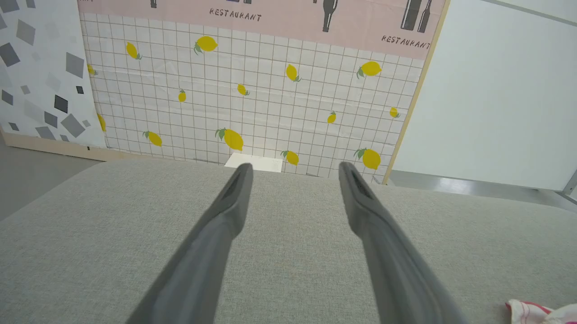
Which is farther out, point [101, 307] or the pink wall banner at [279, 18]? The pink wall banner at [279, 18]
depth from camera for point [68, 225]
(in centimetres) 26.4 centimetres
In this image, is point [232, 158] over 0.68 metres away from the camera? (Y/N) Y
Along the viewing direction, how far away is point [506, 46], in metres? 0.879 metres
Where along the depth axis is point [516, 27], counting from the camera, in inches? 33.4 inches
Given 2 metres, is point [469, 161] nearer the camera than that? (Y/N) Y
